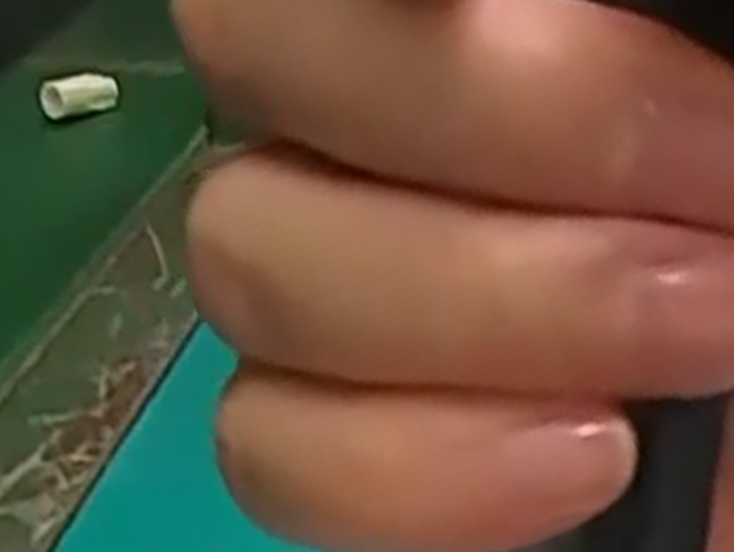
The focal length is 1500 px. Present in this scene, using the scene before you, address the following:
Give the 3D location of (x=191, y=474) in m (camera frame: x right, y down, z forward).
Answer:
(-0.055, 0.063, 0.474)

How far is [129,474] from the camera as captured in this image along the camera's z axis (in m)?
0.476

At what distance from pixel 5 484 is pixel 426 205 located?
381 millimetres

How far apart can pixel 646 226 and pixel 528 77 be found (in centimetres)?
1.5

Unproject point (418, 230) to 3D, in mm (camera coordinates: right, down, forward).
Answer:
(4, -4, 124)

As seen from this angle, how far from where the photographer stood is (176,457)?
1.584 feet

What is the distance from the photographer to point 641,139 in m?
0.118

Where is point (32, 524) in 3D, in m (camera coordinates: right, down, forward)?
(-0.102, 0.076, 0.462)

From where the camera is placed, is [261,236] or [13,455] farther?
[13,455]

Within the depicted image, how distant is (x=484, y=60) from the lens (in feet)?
0.385

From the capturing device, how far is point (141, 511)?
18.07 inches

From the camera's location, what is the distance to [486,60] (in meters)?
0.117

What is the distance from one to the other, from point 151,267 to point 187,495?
6.52 inches

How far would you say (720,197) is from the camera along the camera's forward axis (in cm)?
11.9

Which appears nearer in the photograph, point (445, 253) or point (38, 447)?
point (445, 253)

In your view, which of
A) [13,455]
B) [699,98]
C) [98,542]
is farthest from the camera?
[13,455]

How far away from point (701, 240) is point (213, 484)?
36.5cm

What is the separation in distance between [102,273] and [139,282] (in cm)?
1.7

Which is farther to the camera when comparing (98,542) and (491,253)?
(98,542)

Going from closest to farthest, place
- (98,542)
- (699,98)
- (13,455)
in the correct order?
(699,98) < (98,542) < (13,455)

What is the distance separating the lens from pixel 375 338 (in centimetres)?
12.6

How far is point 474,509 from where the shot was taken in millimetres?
124
